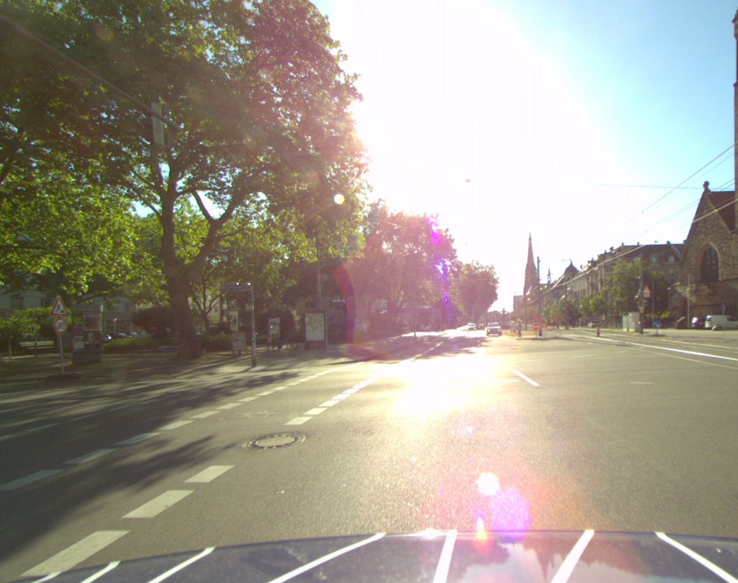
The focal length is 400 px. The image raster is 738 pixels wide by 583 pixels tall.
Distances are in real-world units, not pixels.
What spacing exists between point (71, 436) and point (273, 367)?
34.8 ft

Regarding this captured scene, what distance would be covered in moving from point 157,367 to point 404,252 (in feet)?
146

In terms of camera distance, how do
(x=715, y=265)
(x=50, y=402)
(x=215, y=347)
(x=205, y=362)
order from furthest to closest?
(x=715, y=265) → (x=215, y=347) → (x=205, y=362) → (x=50, y=402)

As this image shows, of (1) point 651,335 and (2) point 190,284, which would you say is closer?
(2) point 190,284

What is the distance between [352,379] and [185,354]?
12.9 m

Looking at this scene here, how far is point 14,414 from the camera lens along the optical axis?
9.77m

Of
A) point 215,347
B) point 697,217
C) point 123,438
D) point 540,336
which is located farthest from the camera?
point 697,217

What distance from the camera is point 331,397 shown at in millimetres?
9227

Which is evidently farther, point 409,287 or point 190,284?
point 409,287

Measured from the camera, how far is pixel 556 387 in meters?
8.98

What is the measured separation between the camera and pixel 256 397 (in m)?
9.90

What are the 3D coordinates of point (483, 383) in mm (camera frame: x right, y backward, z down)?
(3061, -10101, 2416)

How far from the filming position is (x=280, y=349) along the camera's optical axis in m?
25.7

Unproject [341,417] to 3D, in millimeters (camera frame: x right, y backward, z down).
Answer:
(-397, -7104, 2206)

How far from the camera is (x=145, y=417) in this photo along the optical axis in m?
8.53

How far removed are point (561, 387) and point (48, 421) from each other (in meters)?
10.4

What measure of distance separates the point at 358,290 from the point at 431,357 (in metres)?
41.4

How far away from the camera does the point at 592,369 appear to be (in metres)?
11.7

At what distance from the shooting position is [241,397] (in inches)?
392

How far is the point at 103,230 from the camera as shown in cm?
2843

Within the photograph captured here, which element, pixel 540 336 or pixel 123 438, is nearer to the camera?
pixel 123 438

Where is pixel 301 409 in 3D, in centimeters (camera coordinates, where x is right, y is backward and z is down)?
(-121, -815, 232)

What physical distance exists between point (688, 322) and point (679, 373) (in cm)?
5417
